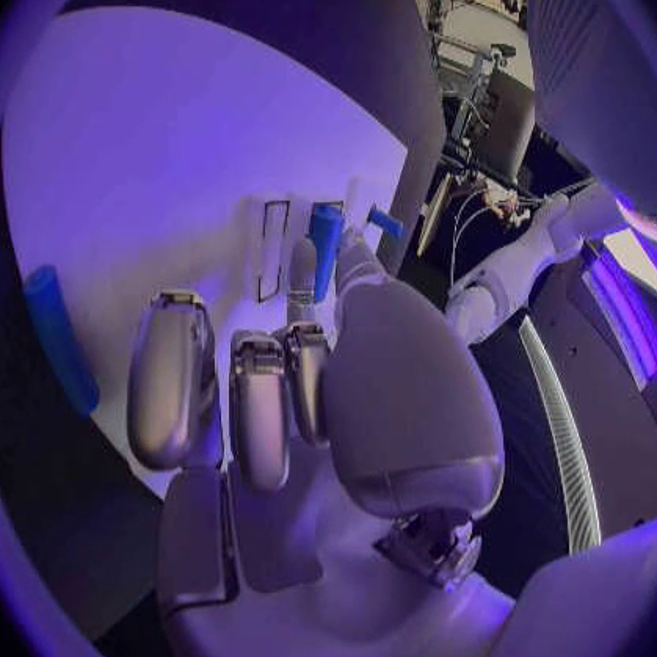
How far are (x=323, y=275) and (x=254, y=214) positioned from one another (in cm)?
6.6

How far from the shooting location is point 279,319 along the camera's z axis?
0.19 metres

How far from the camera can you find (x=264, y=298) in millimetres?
141

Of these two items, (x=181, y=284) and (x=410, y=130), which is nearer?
(x=181, y=284)

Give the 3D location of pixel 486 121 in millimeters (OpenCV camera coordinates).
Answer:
(1008, -1038, 835)

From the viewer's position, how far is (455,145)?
1.776 feet

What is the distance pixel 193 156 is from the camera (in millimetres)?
70

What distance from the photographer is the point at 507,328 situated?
6.806ft

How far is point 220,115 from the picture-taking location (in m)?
0.07

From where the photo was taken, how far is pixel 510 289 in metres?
0.31

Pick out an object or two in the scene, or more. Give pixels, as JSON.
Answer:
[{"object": "long blue peg", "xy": [58, 334]}]

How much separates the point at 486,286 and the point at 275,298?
0.39 m

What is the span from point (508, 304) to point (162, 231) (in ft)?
1.60

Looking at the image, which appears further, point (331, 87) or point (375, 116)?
point (375, 116)

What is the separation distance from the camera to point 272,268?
0.14 meters

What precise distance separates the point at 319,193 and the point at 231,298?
0.308ft

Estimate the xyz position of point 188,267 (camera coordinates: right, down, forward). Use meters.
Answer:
(-0.073, -0.024, 0.094)

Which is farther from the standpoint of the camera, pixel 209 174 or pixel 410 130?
pixel 410 130
